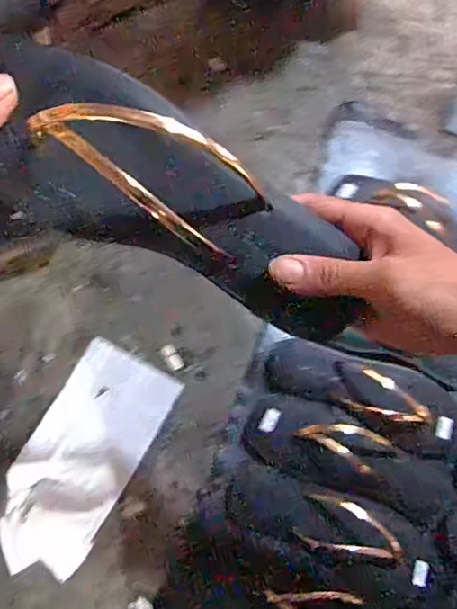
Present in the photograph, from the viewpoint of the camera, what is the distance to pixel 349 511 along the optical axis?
0.58 meters

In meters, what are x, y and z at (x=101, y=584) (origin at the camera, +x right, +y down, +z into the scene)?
(-0.141, 0.308, 0.553)

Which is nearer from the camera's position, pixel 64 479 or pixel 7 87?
pixel 7 87

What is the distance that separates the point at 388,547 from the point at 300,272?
424mm

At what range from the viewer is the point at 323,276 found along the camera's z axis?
0.895 ft

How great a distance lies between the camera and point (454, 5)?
0.79 m

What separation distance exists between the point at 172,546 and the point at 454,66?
78.2cm

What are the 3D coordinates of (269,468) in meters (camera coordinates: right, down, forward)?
(0.047, 0.194, 0.605)

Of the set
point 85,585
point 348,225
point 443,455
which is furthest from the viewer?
point 443,455

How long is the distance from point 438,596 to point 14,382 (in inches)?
20.83

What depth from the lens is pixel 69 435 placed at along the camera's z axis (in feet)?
1.89

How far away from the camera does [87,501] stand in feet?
1.87

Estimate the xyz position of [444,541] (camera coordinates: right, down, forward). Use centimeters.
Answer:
(24.1, 26.5, 58.4)

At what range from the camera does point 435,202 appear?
2.186 ft

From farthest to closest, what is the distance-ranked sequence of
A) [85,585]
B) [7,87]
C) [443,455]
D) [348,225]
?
[443,455], [85,585], [348,225], [7,87]

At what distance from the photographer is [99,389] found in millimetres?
593

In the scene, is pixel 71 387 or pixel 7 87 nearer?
pixel 7 87

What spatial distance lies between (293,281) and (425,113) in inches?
23.96

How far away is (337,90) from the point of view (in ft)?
2.53

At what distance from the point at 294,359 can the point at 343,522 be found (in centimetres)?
18.9

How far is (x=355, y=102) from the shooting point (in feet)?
2.52

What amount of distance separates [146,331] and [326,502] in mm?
291
